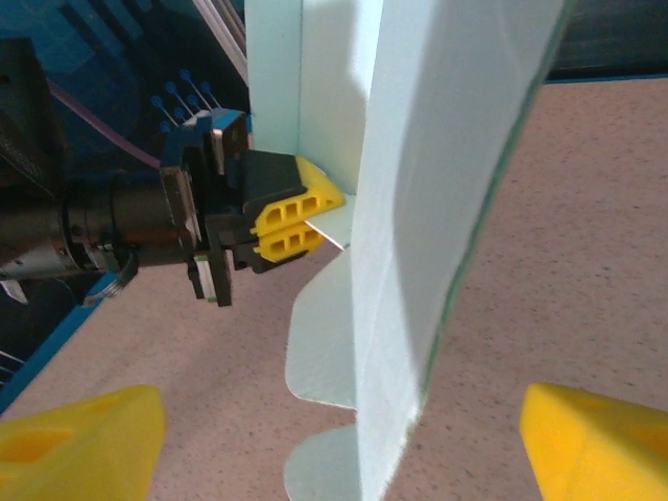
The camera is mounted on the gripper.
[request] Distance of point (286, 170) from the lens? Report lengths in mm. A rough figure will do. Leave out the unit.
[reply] 241
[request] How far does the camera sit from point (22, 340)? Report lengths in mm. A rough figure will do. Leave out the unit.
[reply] 615
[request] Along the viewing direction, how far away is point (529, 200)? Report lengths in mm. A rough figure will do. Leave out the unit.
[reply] 401
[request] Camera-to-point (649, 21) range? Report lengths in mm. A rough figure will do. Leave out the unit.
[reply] 421
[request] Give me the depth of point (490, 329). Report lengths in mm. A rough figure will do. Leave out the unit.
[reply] 339
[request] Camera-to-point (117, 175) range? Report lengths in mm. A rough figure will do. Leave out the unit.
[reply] 228
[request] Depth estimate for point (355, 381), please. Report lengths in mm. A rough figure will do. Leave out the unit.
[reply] 157
